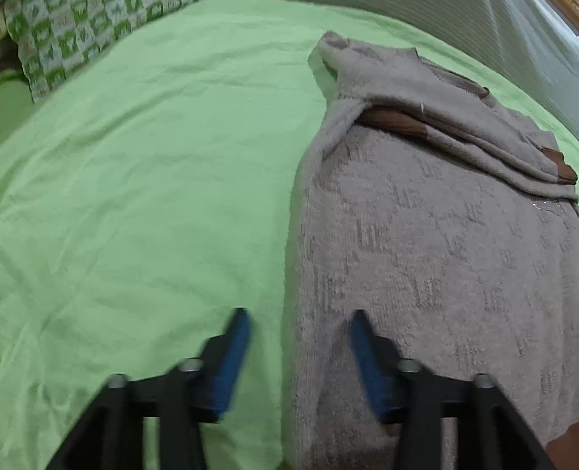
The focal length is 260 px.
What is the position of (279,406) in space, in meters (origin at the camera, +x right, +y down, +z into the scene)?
(-0.005, 0.072, 0.094)

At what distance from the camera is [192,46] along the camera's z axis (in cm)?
25.0

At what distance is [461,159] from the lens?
0.657ft

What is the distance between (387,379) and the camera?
0.069 meters

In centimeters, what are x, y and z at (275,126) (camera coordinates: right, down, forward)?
(-1.1, -8.2, 18.8)

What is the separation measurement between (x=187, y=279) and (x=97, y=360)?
0.205 ft

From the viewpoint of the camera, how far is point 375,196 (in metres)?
0.160

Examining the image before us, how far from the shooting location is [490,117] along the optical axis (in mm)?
237

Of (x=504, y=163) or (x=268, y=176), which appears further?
(x=504, y=163)

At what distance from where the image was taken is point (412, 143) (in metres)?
0.199

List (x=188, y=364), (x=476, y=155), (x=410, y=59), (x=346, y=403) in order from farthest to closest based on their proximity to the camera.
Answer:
(x=410, y=59) → (x=476, y=155) → (x=346, y=403) → (x=188, y=364)

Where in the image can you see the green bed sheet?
(135,174)

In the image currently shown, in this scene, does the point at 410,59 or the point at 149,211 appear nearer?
the point at 149,211

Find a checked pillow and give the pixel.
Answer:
[84,18]

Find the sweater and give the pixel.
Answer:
[453,260]

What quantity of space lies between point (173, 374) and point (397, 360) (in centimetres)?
7.4

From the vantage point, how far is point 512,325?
114mm

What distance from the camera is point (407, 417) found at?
51 millimetres

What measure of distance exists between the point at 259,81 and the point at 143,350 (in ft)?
0.781

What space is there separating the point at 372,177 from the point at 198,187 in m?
0.113
